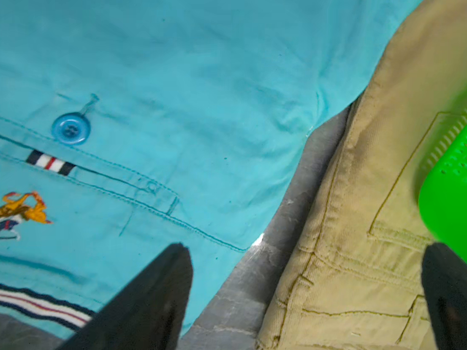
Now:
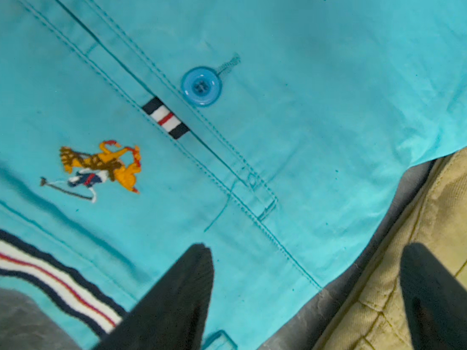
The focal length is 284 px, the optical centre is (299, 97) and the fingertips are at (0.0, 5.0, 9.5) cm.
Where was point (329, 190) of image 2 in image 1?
[224, 175]
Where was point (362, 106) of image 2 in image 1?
[233, 98]
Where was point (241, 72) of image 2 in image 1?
[103, 107]
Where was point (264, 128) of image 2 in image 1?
[146, 143]
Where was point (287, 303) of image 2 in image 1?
[215, 269]
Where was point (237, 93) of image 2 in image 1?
[106, 124]
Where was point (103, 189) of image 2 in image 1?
[22, 228]
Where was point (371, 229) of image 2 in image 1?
[280, 193]
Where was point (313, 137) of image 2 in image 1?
[194, 137]
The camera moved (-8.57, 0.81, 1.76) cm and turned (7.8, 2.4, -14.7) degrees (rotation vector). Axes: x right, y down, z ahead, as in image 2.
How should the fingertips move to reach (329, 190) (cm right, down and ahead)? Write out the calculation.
Same point in image 1: (224, 175)
Lens distortion: small
Without the rotation = (224, 175) rotated by (-7.8, -2.4, 14.7) degrees = (184, 194)
Disparity in x = 184 - 329 = -145 px
Pixels from centre = 184 - 299 = -115 px
Depth = (focal length · move right - pixels from centre · move ahead) / disparity = (284 · (-8.57) - (-115) · 1.76) / (-145) = (-2433.88 - (-202.4)) / (-145) = -2231.48 / (-145) = 15.4 cm
Right of the camera ≈ 1.6 cm
Down from the camera ≈ 4.7 cm
From the fingertips = (right, down, depth) - fingertips = (1.6, 4.7, 15.4) - (0.0, 5.0, 9.5) = (1.6, -0.3, 5.9) cm
Between the fingers? no
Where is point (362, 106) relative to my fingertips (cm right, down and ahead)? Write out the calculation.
Same point in image 1: (233, 98)
Lens distortion: small
Without the rotation = (233, 98) rotated by (-7.8, -2.4, 14.7) degrees = (217, 118)
Disparity in x = 217 - 362 = -145 px
Pixels from centre = 217 - 299 = -82 px
Depth = (focal length · move right - pixels from centre · move ahead) / disparity = (284 · (-8.57) - (-82) · 1.76) / (-145) = (-2433.88 - (-144.32)) / (-145) = -2289.56 / (-145) = 15.8 cm
Right of the camera = (x - centre x) · depth / focal length = (362 - 299) · 15.8 / 284 = 3.5 cm
Down from the camera = (y - centre y) · depth / focal length = (106 - 97) · 15.8 / 284 = 0.5 cm
From the fingertips = (right, down, depth) - fingertips = (3.5, 0.5, 15.8) - (0.0, 5.0, 9.5) = (3.5, -4.5, 6.3) cm
Between the fingers? no
